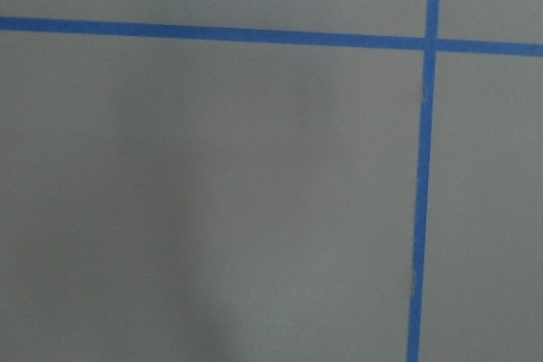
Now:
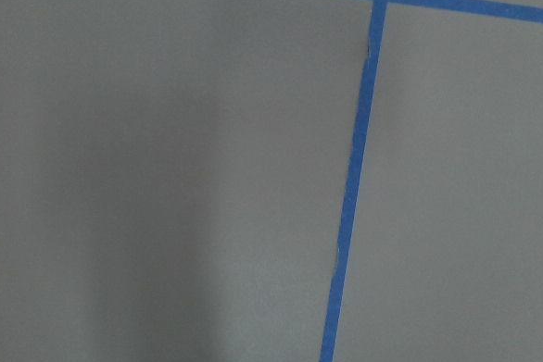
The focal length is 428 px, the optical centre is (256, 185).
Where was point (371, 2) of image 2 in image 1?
[422, 52]
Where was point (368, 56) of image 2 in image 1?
[424, 98]
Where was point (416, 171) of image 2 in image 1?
[475, 195]
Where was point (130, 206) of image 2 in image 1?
[223, 252]
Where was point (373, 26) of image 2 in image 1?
[426, 72]
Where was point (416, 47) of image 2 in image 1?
[464, 87]
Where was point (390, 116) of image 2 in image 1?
[448, 148]
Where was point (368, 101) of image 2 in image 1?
[427, 137]
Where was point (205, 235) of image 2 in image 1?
[293, 271]
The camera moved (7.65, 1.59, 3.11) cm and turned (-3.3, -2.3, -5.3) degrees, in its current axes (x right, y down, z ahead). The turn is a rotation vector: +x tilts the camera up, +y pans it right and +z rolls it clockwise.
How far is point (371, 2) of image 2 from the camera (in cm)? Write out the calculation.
Same point in image 1: (422, 52)
Lens distortion: small
Without the rotation = (422, 52) rotated by (3.3, 2.3, 5.3) degrees = (459, 39)
Shift in x = 459 − 371 = 88 px
Pixels from centre = 459 − 256 = 203 px
Depth = (focal length × move right − pixels from centre × move ahead) / shift = (428 × 7.65 − 203 × 3.11) / 88 = (3274.2 − 631.33) / 88 = 2642.87 / 88 = 30.0 cm
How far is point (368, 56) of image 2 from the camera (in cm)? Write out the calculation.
Same point in image 1: (424, 98)
Lens distortion: small
Without the rotation = (424, 98) rotated by (3.3, 2.3, 5.3) degrees = (455, 88)
Shift in x = 455 − 368 = 87 px
Pixels from centre = 455 − 256 = 199 px
Depth = (focal length × move right − pixels from centre × move ahead) / shift = (428 × 7.65 − 199 × 3.11) / 87 = (3274.2 − 618.89) / 87 = 2655.31 / 87 = 30.5 cm
